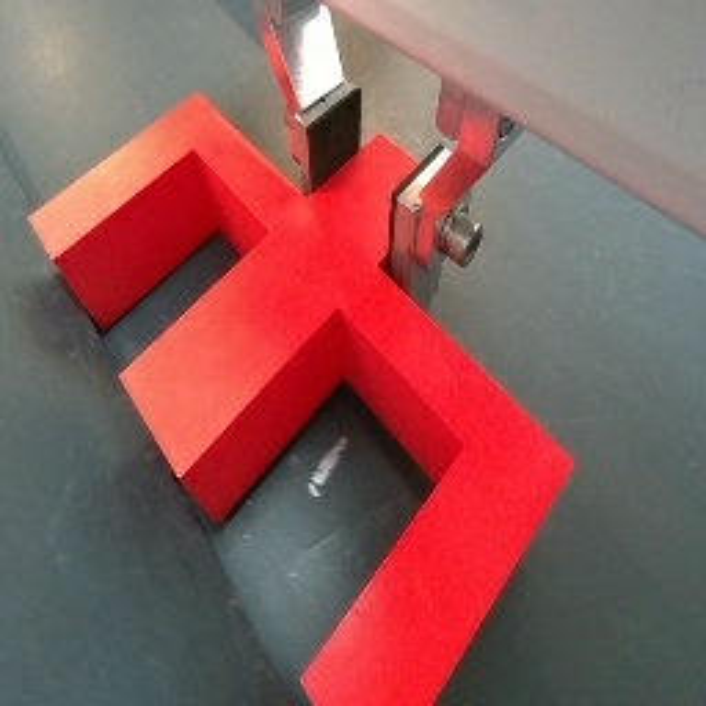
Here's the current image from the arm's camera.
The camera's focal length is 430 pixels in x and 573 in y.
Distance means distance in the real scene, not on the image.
What's the distance between pixel (133, 475) and pixel (508, 62)? Tell me briefly.
Answer: It's about 11.8 centimetres.
Do you think pixel (638, 643) or pixel (508, 62) is closer to the camera? Tell me briefly.
Answer: That would be pixel (508, 62).
How distant is pixel (453, 241) from pixel (693, 406)? Tell me briefly.
Answer: The distance is about 9.6 centimetres.
Estimate the distance from the camera to pixel (630, 514). Tell me briefly.
Answer: Depth: 13.1 centimetres.
Quick one: depth of pixel (693, 406)? Tell me briefly.
Answer: Roughly 14.3 centimetres.
Is pixel (453, 241) nearer than 20 centimetres to the camera or not? Write 1 for yes and 0 for no.
Answer: 1
Determine whether pixel (133, 475) is located at a distance greater than 18 centimetres from the camera. Write 1 for yes and 0 for no.
Answer: 0
What's the z-distance of pixel (392, 246) from the camera? Tell me briefly.
Answer: 13.8 centimetres from the camera.
